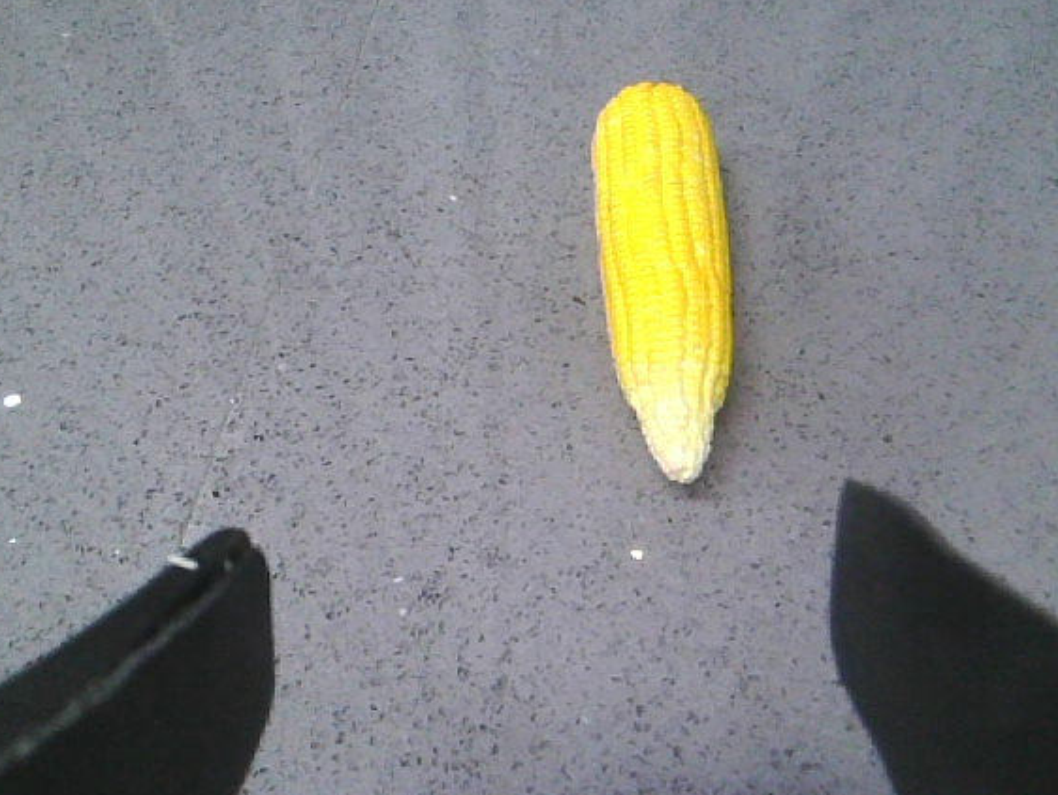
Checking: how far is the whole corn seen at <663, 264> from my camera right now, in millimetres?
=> Around 326 mm.
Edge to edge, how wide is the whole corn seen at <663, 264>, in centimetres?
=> 4.6 cm
